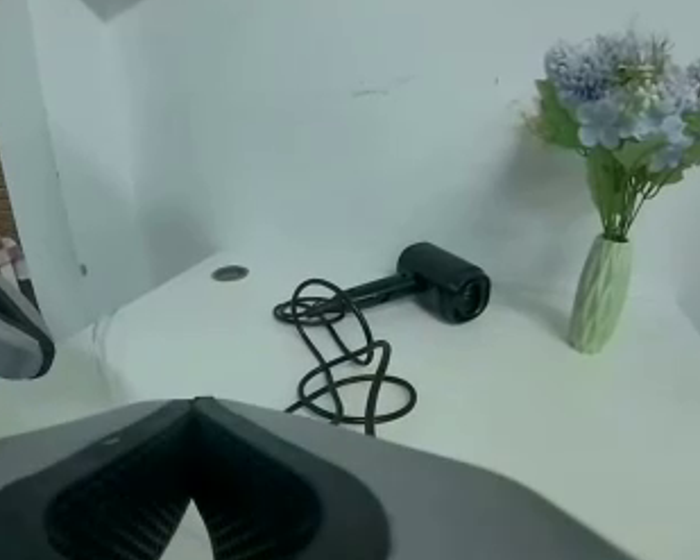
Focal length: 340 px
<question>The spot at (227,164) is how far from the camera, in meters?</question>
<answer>0.607</answer>
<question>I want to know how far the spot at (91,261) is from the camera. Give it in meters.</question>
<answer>0.630</answer>
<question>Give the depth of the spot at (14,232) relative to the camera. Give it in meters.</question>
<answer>1.085</answer>
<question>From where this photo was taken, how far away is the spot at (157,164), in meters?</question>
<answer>0.655</answer>
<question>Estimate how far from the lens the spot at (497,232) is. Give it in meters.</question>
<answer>0.530</answer>
